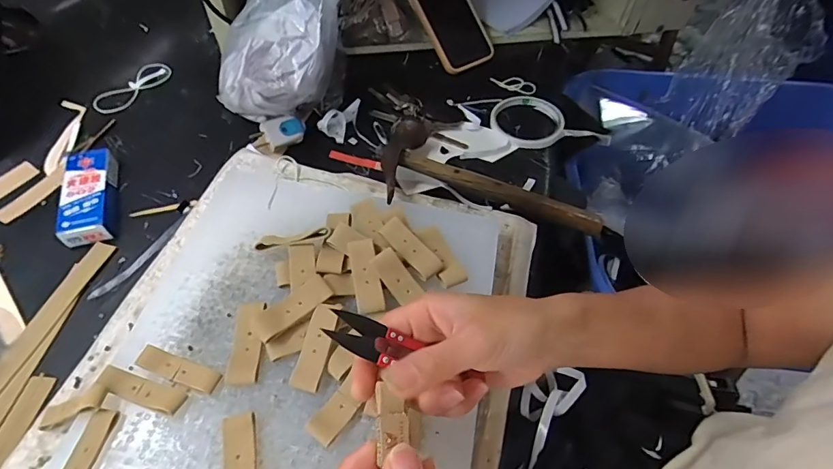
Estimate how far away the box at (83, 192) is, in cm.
44.9
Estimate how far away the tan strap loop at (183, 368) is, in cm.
31.5
